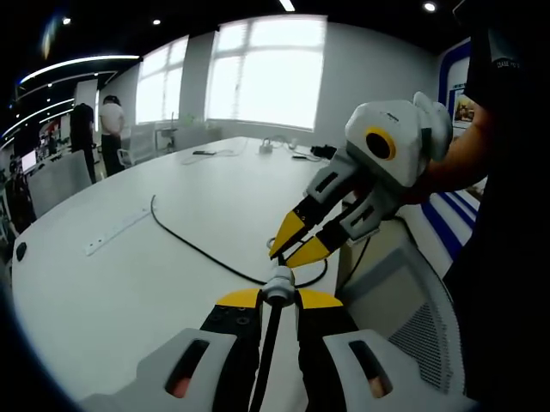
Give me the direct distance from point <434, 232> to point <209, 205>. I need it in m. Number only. 2.038
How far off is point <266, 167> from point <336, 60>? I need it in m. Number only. 1.831
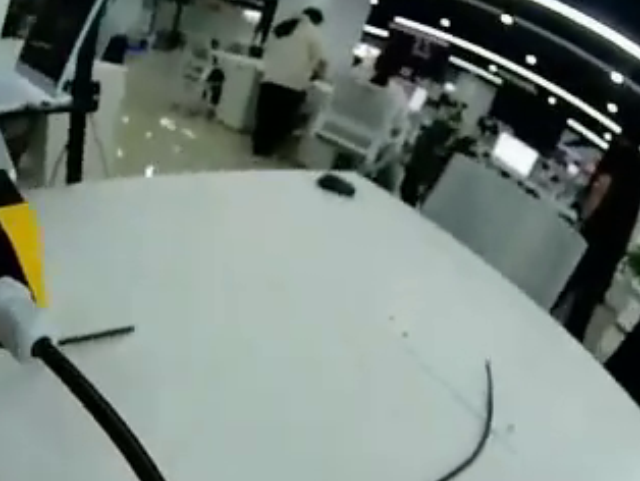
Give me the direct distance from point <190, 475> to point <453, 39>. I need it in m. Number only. 6.711
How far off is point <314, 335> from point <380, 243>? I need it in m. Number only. 0.399
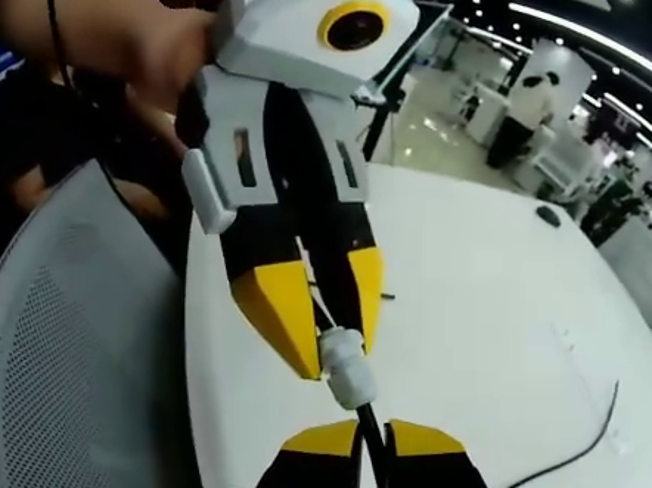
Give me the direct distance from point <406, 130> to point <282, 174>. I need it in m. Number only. 3.537
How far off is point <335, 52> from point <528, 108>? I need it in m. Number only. 3.620
